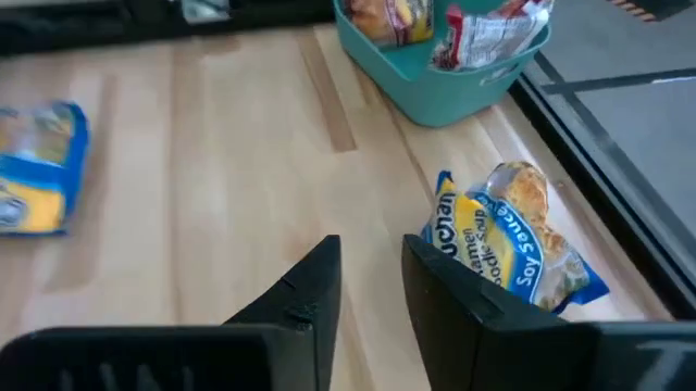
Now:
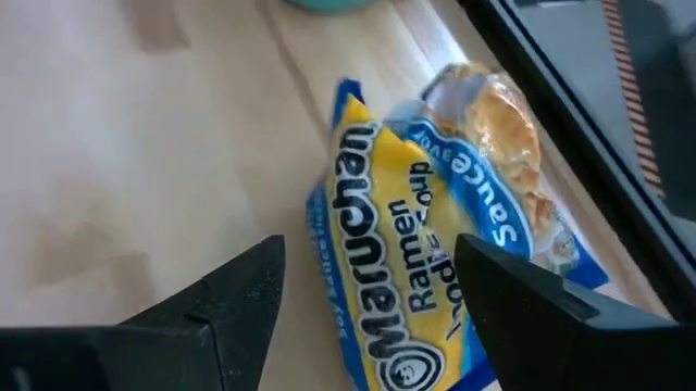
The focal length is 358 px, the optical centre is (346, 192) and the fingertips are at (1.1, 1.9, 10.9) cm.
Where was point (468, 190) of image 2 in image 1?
[505, 225]
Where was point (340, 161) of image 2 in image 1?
[439, 208]
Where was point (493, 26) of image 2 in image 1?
[550, 134]
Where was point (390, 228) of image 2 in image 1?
[462, 240]
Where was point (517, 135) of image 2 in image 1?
[534, 198]
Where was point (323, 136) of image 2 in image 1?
[430, 197]
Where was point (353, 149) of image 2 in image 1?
[446, 202]
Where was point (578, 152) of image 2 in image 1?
[603, 207]
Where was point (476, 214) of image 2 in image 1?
[510, 237]
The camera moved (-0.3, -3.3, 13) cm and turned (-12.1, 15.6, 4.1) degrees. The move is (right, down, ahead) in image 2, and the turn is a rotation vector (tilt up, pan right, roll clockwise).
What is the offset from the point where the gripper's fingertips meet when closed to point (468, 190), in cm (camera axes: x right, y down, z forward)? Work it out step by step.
In image 1: (505, 225)
Lens distortion: small
With the camera's turn undone = (505, 225) rotated by (12.1, -15.6, -4.1) degrees = (398, 142)
Parallax in x = 398 - 468 = -70 px
Pixels from centre = 398 - 346 = 52 px
Depth = (focal length * move right - pixels from centre * move ahead) / parallax = (358 * (-0.3) - 52 * 13) / (-70) = (-107.4 - 676) / (-70) = -783.4 / (-70) = 11.2 cm
Right of the camera = (x - centre x) * depth / focal length = (468 - 346) * 11.2 / 358 = 3.8 cm
Down from the camera = (y - centre y) * depth / focal length = (190 - 192) * 11.2 / 358 = -0.1 cm
From the fingertips = (right, down, depth) - fingertips = (3.8, -0.1, 11.2) - (1.1, 1.9, 10.9) = (2.7, -2.0, 0.3) cm
Between the fingers? maybe
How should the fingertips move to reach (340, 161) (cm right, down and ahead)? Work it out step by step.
In image 1: (439, 208)
Lens distortion: small
With the camera's turn undone = (439, 208) rotated by (12.1, -15.6, -4.1) degrees = (338, 129)
Parallax in y = 129 - 161 = -32 px
Pixels from centre = 129 - 192 = -63 px
Depth = (focal length * move down - pixels from centre * move ahead) / parallax = (358 * (-3.3) - (-63) * 13) / (-32) = (-1181.4 - (-819)) / (-32) = -362.4 / (-32) = 11.3 cm
Right of the camera = (x - centre x) * depth / focal length = (340 - 346) * 11.3 / 358 = -0.2 cm
Down from the camera = (y - centre y) * depth / focal length = (161 - 192) * 11.3 / 358 = -1.0 cm
From the fingertips = (right, down, depth) - fingertips = (-0.2, -1.0, 11.3) - (1.1, 1.9, 10.9) = (-1.3, -2.9, 0.4) cm
Between the fingers? no
